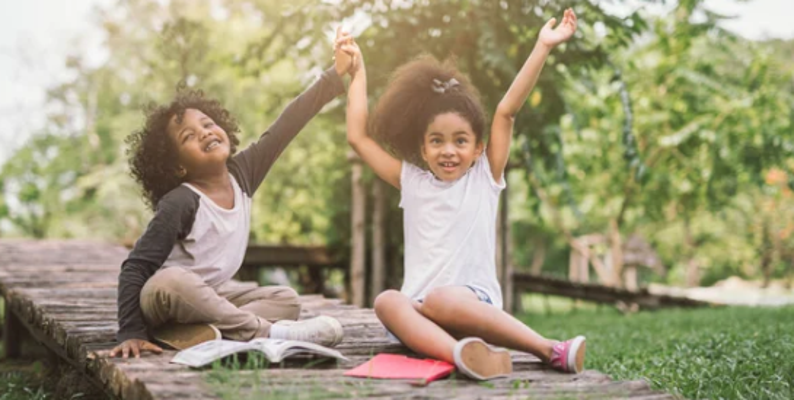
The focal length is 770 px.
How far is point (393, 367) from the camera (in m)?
2.684
